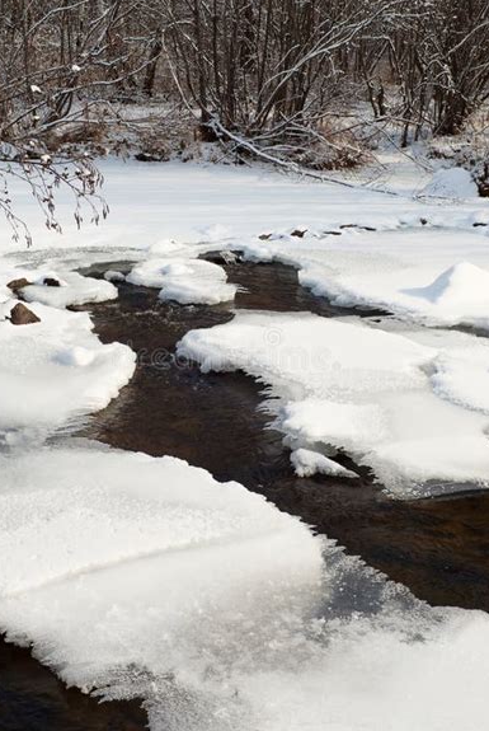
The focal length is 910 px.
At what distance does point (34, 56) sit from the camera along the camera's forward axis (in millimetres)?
15874

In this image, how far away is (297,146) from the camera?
13429 millimetres

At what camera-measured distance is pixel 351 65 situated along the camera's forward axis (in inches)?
988

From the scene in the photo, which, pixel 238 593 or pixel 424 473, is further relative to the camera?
pixel 424 473

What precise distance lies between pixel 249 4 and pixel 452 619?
13439 mm

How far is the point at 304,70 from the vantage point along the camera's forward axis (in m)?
14.8

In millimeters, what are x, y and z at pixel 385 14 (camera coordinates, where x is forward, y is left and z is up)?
(14352, -2240, 5571)

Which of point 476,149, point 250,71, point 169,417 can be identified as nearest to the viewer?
point 169,417

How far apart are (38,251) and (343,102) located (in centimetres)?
882

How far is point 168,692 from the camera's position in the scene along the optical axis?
9.99 ft

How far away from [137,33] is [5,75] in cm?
594

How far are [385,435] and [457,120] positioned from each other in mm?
13039

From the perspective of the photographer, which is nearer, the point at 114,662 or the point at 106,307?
the point at 114,662

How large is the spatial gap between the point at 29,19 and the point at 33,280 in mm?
12164

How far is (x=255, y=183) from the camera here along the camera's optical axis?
12764mm

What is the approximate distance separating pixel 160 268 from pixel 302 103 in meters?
7.57

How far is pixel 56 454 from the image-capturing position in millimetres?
4659

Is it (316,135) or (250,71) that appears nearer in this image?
(316,135)

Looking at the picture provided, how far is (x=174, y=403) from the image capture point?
5.45 metres

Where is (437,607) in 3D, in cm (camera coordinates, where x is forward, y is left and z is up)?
(353, -74, -93)

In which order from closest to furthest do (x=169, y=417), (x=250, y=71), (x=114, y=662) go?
(x=114, y=662)
(x=169, y=417)
(x=250, y=71)

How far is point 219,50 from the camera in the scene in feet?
51.5

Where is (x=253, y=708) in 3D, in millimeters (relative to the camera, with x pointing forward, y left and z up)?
(2956, -28, -1109)
